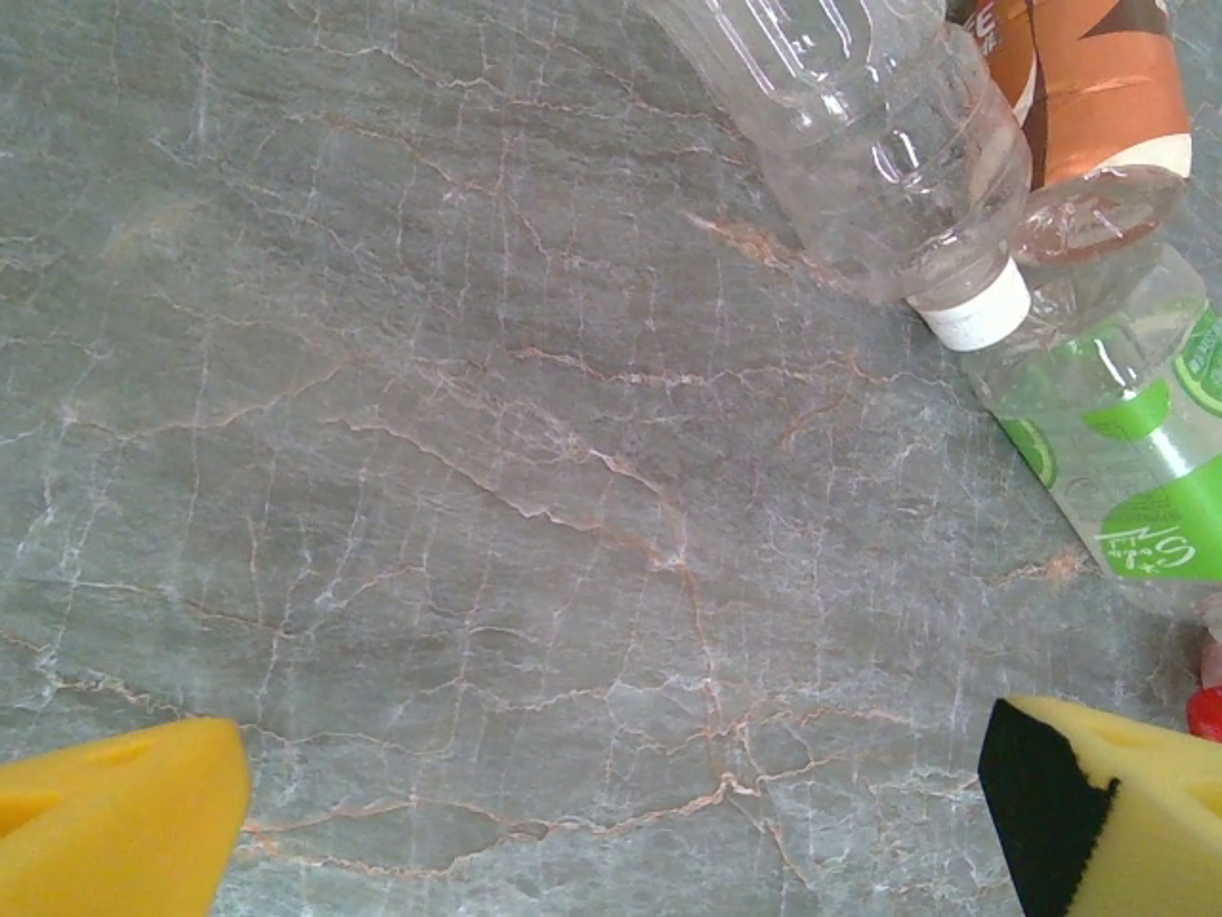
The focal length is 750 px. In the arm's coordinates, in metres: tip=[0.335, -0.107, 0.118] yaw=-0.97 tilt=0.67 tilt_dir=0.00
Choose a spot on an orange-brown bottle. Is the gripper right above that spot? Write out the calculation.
Orange-brown bottle: at (1083, 67)
Where the gripper would land: (447, 630)
Gap right in the picture ≈ 0.172 m
Gap up in the picture ≈ 0.155 m
Picture right, in the arm's axes = (cos(yaw), sin(yaw)) = (cos(-0.97), sin(-0.97)) = (0.565, -0.825)
Picture up, in the arm's axes = (-sin(yaw), cos(yaw)) = (0.825, 0.565)
Move = gap right × picture right + gap up × picture up = 0.172 × (0.565, -0.825) + 0.155 × (0.825, 0.565) = (0.225, -0.054) m
Goal = tip + move = (0.335, -0.107) + (0.225, -0.054) = (0.560, -0.161) m
Length of the move = √(0.225² + (-0.054)²) = 0.231 m
Lined up (within 0.02 m)? 0.231 ≥ 0.02, so no
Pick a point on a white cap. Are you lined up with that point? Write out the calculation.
White cap: at (990, 316)
Where the gripper would land: (447, 630)
Gap right in the picture ≈ 0.160 m
Gap up in the picture ≈ 0.088 m
Picture right, in the arm's axes = (cos(yaw), sin(yaw)) = (cos(-0.97), sin(-0.97)) = (0.565, -0.825)
Picture up, in the arm's axes = (-sin(yaw), cos(yaw)) = (0.825, 0.565)
Move = gap right × picture right + gap up × picture up = 0.160 × (0.565, -0.825) + 0.088 × (0.825, 0.565) = (0.163, -0.082) m
Goal = tip + move = (0.335, -0.107) + (0.163, -0.082) = (0.498, -0.189) m
Length of the move = √(0.163² + (-0.082)²) = 0.182 m
Lined up (within 0.02 m)? 0.182 ≥ 0.02, so no
